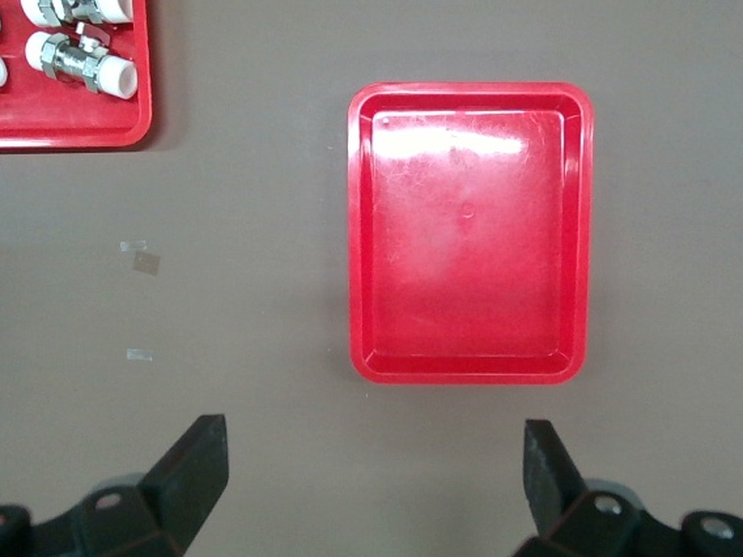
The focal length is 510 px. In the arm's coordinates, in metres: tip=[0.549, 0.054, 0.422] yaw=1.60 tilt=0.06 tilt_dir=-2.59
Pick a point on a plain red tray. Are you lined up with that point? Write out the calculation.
Plain red tray: pixel (472, 233)
Where the gripper would land: (412, 273)
Error right in the picture ≈ 0.069 m
Error up in the picture ≈ 0.046 m
Picture right, in the arm's axes = (cos(yaw), sin(yaw)) = (cos(1.60), sin(1.60)) = (-0.029, 1.000)
Picture up, in the arm's axes = (-sin(yaw), cos(yaw)) = (-1.000, -0.029)
Move = error right * picture right + error up * picture up = 0.069 * (-0.029, 1.000) + 0.046 * (-1.000, -0.029) = (-0.048, 0.068) m
Goal = tip + move = (0.549, 0.054) + (-0.048, 0.068) = (0.501, 0.122) m
Length of the move = sqrt((-0.048)^2 + 0.068^2) = 0.083 m
Lined up (within 0.02 m)? 0.083 >= 0.02, so no
